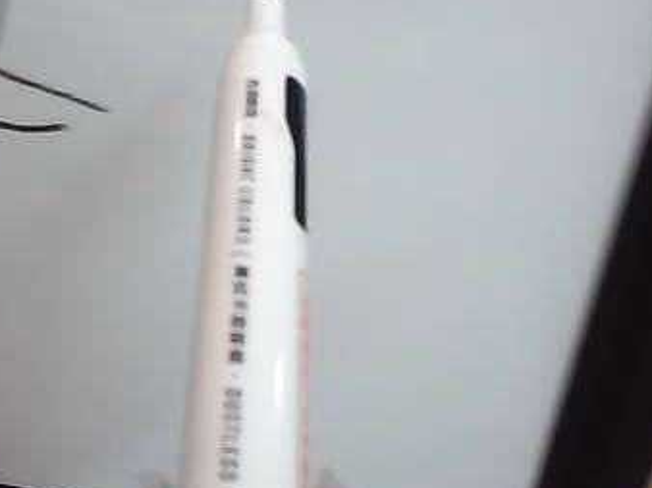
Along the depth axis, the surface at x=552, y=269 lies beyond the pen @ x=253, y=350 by 20.7 centimeters.
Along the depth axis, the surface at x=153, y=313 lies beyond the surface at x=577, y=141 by 5.7 centimeters.
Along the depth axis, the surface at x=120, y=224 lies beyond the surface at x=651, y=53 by 5.8 centimeters.
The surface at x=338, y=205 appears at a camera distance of 30.5 centimeters.
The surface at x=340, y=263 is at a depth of 31.7 centimeters.
